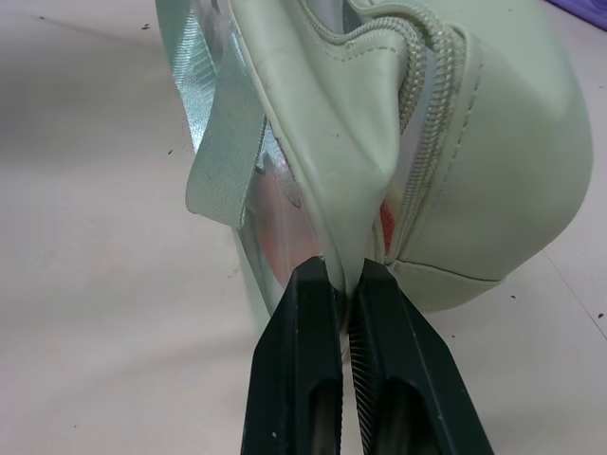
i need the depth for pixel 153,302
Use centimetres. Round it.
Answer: 19 cm.
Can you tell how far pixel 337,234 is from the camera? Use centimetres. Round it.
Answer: 7 cm.
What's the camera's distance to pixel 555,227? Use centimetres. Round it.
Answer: 10 cm.
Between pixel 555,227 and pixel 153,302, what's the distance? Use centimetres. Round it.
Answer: 17 cm.
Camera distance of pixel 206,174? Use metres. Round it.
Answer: 0.15 m.
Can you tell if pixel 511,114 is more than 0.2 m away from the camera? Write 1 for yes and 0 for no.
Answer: 0
